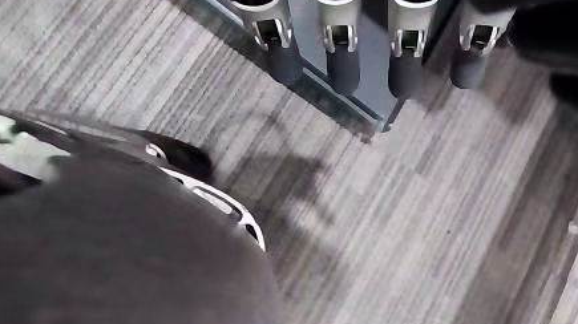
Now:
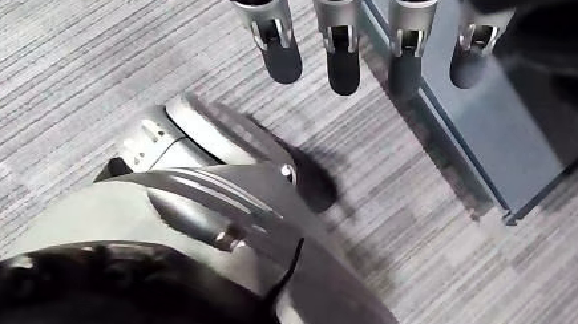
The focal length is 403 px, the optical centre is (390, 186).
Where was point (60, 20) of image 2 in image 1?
out of view
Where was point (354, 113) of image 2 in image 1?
[197, 74]
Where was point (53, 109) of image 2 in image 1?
out of view
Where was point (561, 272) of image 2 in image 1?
[465, 164]
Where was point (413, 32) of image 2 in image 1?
on the gripper
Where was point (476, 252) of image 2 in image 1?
[378, 173]
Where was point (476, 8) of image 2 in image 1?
on the gripper
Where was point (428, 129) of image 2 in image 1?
hidden
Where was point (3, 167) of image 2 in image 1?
out of view
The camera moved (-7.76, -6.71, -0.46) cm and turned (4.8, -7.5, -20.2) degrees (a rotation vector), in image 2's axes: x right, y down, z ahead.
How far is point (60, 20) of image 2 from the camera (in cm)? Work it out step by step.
In image 1: out of view, so can't triangulate
Estimated depth ≈ 50.1 cm
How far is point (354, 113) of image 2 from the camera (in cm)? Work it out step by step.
In image 1: (197, 74)
Lens distortion: small
Without the rotation = (197, 74) rotated by (-4.8, 7.5, 20.2) degrees = (302, 67)
Shift in x = 302 − 354 = -52 px
Pixels from centre = 302 − 390 = -88 px
Depth = (focal length × move right − pixels from centre × move ahead) ÷ shift = (403 × (-7.76) − (-88) × (-0.46)) ÷ (-52) = (-3127.28 − 40.48) ÷ (-52) = -3167.76 ÷ (-52) = 60.9 cm
